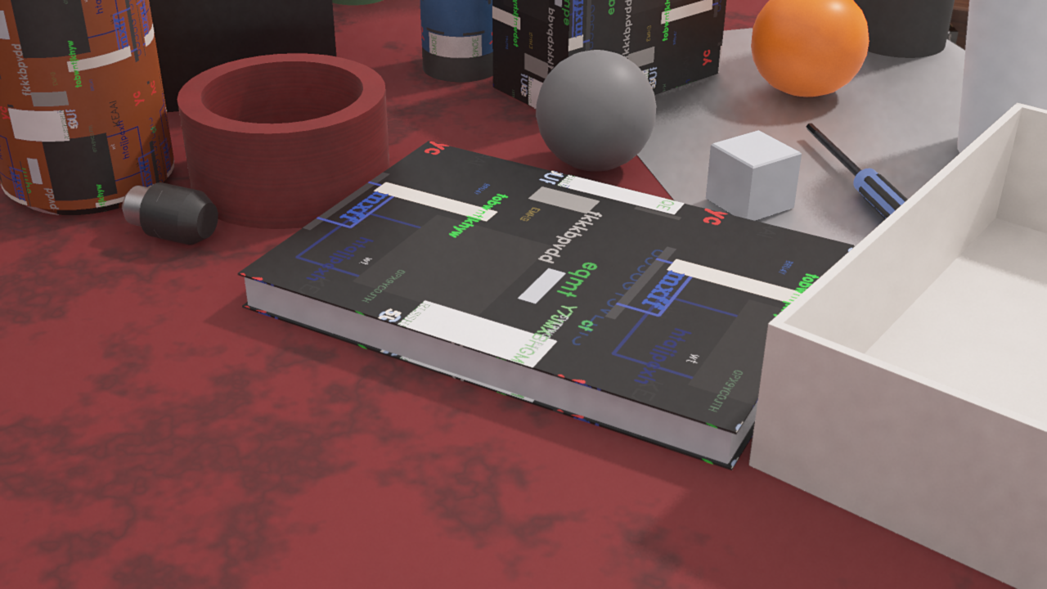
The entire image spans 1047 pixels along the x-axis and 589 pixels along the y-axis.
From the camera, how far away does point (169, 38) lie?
0.653 metres

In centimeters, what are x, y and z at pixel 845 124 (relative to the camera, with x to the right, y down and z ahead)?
(17.6, -9.3, 66.6)

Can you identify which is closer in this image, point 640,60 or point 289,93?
point 289,93

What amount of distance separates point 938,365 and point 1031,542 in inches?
4.54

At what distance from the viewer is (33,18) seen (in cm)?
51.7

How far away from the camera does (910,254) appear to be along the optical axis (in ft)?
1.575

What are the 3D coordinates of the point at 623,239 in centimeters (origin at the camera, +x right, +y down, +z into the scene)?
(4.3, -2.4, 52.3)

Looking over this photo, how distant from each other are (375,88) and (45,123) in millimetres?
149

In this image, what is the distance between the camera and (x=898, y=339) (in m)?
0.484

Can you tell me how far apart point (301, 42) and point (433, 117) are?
0.084 metres

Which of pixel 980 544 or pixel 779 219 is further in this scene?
pixel 779 219

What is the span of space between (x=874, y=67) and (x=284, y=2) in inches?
13.82

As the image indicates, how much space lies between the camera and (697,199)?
0.590m

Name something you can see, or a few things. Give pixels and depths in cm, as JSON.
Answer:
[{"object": "ball", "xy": [595, 110], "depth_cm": 57.6}, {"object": "cube", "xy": [752, 176], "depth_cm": 55.6}]

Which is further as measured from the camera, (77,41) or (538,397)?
(77,41)

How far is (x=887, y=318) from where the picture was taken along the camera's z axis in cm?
48.4

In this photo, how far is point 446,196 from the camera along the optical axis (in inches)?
21.84

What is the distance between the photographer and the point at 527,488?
41.2cm
